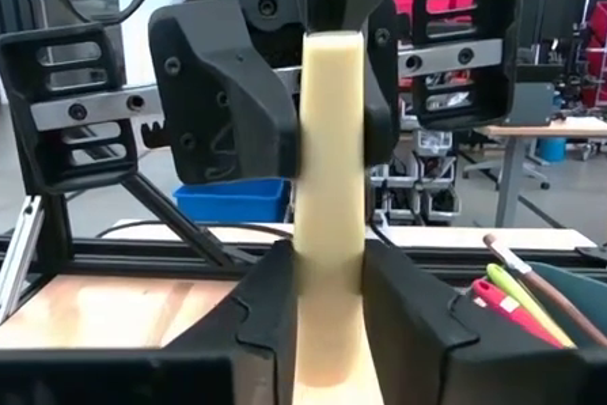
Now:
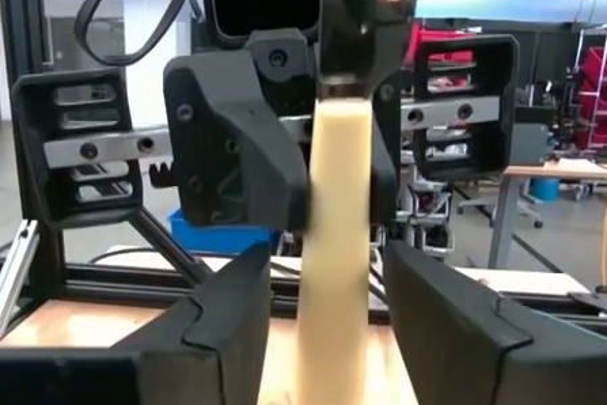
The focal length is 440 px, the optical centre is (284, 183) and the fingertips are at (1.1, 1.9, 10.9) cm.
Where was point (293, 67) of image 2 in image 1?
[284, 14]
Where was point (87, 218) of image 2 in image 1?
[81, 181]
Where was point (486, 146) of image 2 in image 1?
[489, 92]
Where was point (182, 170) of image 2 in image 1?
[174, 127]
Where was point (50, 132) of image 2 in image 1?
[37, 94]
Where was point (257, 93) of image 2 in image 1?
[246, 42]
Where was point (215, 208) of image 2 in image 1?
[209, 165]
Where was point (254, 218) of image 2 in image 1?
[247, 169]
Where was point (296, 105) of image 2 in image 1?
[289, 56]
